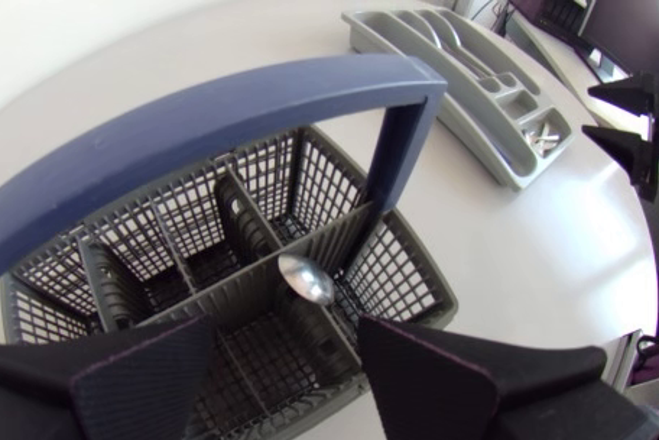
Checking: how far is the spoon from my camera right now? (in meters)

0.158 meters or so.

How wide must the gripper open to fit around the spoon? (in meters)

0.019 meters, roughly.

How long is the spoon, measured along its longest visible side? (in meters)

around 0.035 meters

